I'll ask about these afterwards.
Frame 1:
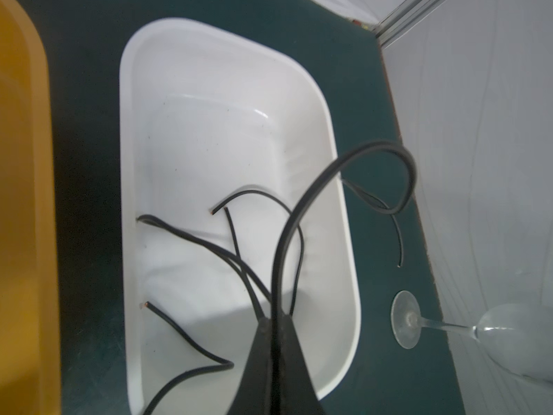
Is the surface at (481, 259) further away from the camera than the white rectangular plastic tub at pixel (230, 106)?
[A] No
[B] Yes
B
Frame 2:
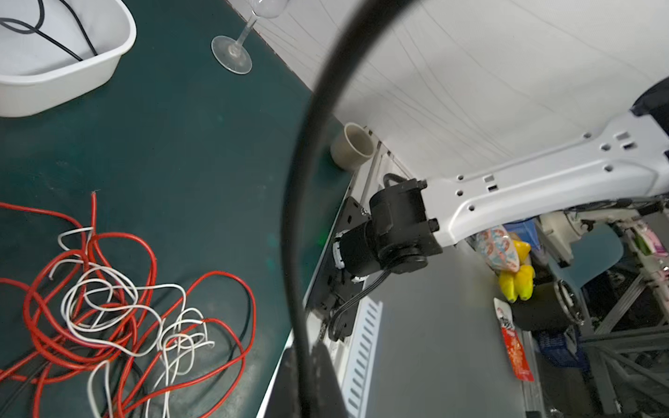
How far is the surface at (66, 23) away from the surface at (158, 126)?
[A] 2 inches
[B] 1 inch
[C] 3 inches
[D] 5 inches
D
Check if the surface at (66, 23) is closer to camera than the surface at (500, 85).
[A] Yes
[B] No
A
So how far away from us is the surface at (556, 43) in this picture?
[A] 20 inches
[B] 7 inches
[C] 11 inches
A
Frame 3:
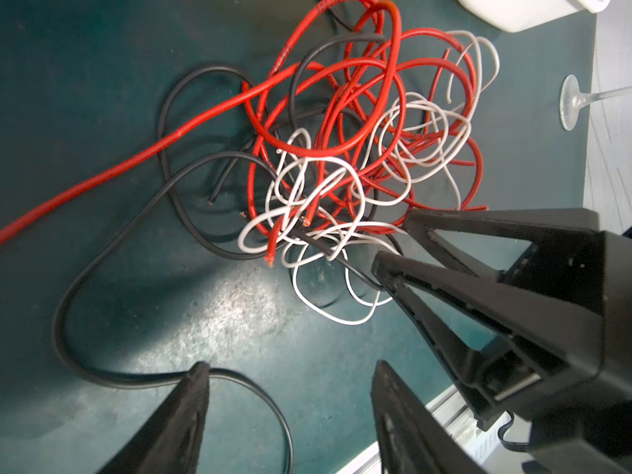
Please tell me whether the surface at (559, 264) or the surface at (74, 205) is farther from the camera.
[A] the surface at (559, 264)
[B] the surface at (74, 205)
A
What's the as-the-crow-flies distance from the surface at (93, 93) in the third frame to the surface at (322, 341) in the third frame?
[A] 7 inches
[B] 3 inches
A
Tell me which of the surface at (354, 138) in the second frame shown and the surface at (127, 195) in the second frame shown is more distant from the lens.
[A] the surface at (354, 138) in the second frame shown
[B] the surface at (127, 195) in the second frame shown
A
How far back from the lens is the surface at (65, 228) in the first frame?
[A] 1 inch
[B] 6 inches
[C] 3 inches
B
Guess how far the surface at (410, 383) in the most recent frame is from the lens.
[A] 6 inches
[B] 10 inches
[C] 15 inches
B
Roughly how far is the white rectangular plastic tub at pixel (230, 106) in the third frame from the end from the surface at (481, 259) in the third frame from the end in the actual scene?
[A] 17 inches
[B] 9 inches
A
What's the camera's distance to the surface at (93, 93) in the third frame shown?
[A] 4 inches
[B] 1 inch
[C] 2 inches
A
